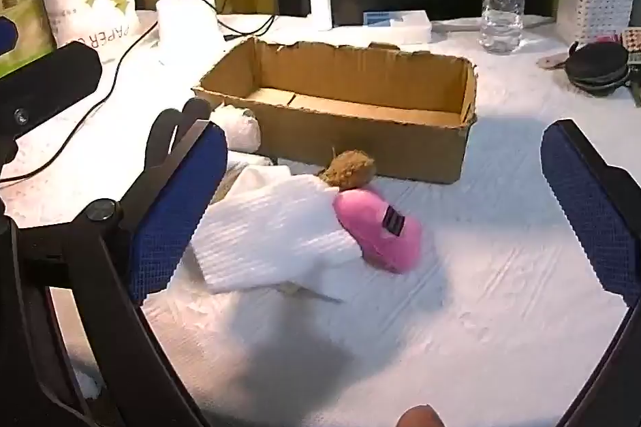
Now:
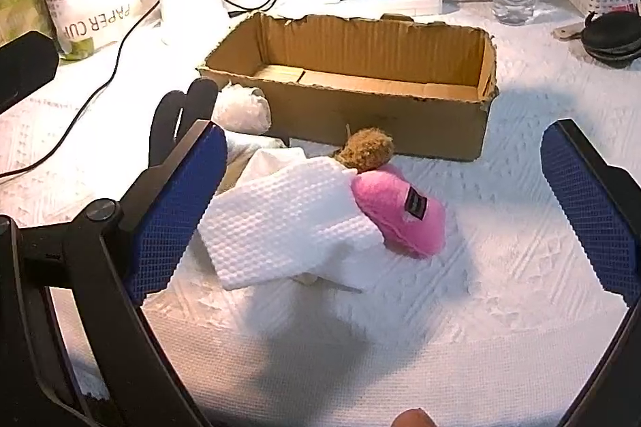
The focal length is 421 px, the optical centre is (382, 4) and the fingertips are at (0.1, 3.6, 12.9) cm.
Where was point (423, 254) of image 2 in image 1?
[400, 269]
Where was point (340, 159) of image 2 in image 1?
[324, 177]
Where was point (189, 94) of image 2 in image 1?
[184, 112]
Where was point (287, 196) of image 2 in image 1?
[272, 210]
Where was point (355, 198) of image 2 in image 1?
[337, 214]
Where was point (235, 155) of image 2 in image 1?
[227, 168]
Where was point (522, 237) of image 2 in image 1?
[497, 256]
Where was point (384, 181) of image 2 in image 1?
[365, 200]
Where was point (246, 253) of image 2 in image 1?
[233, 261]
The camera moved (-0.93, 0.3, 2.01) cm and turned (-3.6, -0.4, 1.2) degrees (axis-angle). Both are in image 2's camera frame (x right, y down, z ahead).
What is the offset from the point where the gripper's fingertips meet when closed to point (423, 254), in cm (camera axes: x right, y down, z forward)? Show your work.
In image 1: (400, 269)
Lens distortion: too large to triangulate
Estimated depth ≈ 24.5 cm
Right of the camera ≈ 2.7 cm
Down from the camera ≈ 16.7 cm
Offset = (right, down, depth) - fingertips = (2.7, 16.7, 24.5) - (0.1, 3.6, 12.9) = (2.6, 13.1, 11.6) cm
Would closing now pinch that exact spot? no
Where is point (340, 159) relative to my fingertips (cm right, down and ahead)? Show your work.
In image 1: (324, 177)
Lens distortion: too large to triangulate
Estimated depth ≈ 29.2 cm
Right of the camera ≈ -3.1 cm
Down from the camera ≈ 11.3 cm
Offset = (right, down, depth) - fingertips = (-3.1, 11.3, 29.2) - (0.1, 3.6, 12.9) = (-3.2, 7.7, 16.3) cm
Would closing now pinch that exact spot? no
